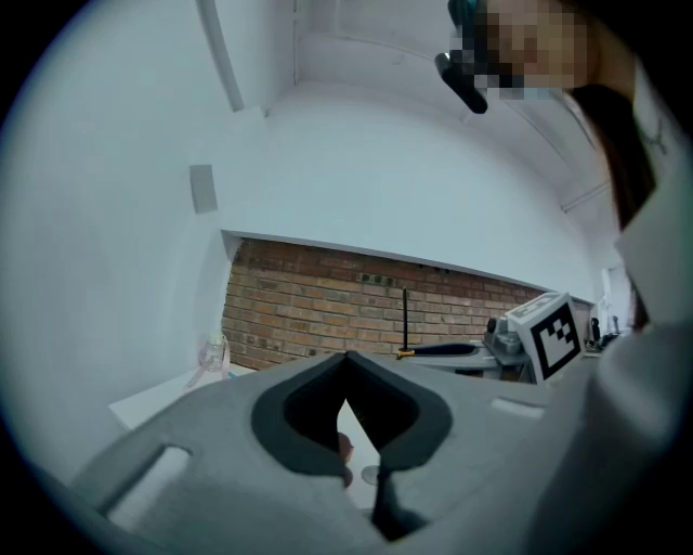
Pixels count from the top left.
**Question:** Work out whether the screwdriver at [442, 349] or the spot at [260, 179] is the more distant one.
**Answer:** spot at [260, 179]

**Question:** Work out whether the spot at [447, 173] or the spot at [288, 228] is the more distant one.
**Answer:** spot at [447, 173]

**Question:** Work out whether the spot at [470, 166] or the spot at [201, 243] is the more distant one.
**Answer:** spot at [470, 166]

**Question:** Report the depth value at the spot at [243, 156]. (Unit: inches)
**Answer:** 27.7

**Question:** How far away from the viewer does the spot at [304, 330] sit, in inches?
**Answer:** 30.8

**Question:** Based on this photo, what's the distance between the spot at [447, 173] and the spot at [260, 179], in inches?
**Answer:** 44.9

